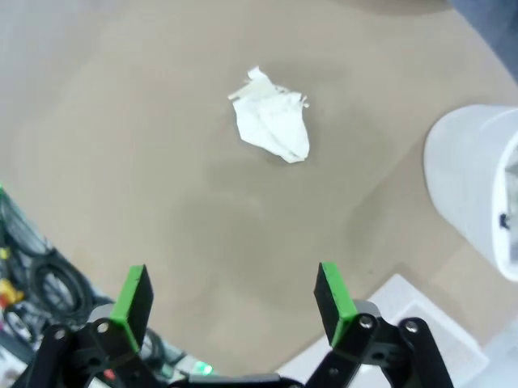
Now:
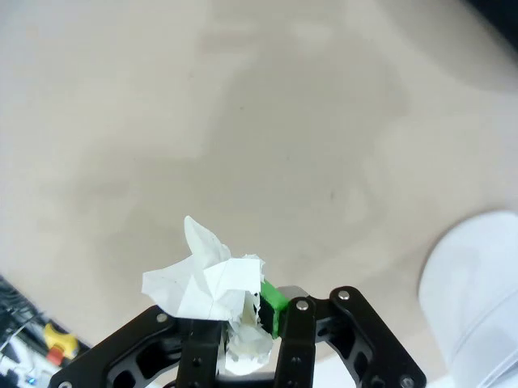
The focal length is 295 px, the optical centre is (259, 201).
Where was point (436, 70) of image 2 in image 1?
[365, 13]
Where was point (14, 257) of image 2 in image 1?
[83, 233]
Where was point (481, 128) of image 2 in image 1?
[419, 43]
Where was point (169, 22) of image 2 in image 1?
[195, 26]
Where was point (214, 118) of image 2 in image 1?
[232, 76]
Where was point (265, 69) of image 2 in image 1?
[256, 40]
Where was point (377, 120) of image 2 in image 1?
[335, 54]
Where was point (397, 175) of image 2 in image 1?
[365, 89]
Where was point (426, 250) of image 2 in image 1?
[418, 152]
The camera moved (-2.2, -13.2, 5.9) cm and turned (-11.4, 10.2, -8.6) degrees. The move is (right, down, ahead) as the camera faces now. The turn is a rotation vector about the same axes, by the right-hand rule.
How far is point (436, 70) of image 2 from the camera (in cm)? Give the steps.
In image 1: (365, 13)
Lens distortion: too large to triangulate
Depth ≈ 15.9 cm
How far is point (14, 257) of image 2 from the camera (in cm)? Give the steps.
In image 1: (83, 233)
Lens distortion: too large to triangulate
Depth ≈ 25.8 cm
